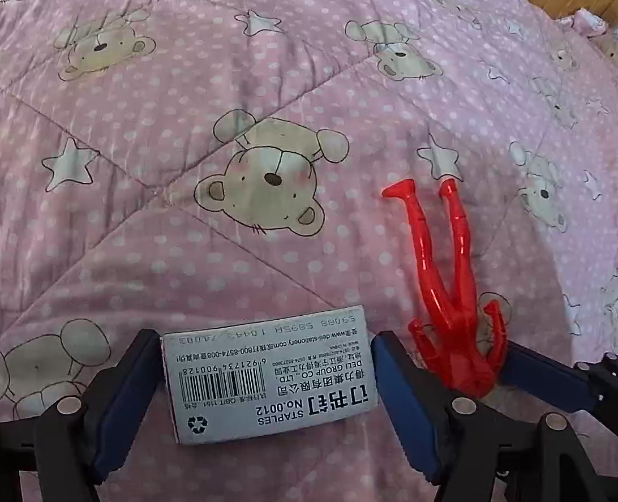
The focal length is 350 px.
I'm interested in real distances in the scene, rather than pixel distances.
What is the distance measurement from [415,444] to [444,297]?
0.230ft

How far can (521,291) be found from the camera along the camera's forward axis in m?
0.158

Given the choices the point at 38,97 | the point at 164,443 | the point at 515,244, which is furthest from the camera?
the point at 515,244

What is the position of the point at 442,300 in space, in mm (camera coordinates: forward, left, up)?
(133, -54, -20)

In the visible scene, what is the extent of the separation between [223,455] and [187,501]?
2.4 cm

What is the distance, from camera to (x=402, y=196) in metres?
0.148

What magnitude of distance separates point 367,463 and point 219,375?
0.069m

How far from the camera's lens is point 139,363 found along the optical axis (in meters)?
0.089

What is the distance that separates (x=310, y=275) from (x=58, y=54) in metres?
0.182

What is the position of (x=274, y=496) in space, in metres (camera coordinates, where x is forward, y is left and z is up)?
(0.104, 0.010, -0.090)

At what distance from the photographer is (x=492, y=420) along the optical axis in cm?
7.2

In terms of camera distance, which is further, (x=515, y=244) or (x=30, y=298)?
(x=515, y=244)

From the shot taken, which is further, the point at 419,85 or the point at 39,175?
the point at 419,85

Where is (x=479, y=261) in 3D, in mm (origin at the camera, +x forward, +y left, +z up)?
(156, -83, -5)

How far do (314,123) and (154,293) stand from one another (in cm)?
10.3

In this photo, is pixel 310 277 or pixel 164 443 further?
pixel 310 277

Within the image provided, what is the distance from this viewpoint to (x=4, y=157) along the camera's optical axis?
0.364 ft

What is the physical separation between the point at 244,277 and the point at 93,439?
7.8cm

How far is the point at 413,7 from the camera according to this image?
0.211 m

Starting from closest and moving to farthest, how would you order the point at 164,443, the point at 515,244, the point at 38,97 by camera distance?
1. the point at 164,443
2. the point at 38,97
3. the point at 515,244

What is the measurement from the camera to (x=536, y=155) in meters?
0.197

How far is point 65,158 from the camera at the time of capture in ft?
0.392

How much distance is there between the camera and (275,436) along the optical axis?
0.111 meters
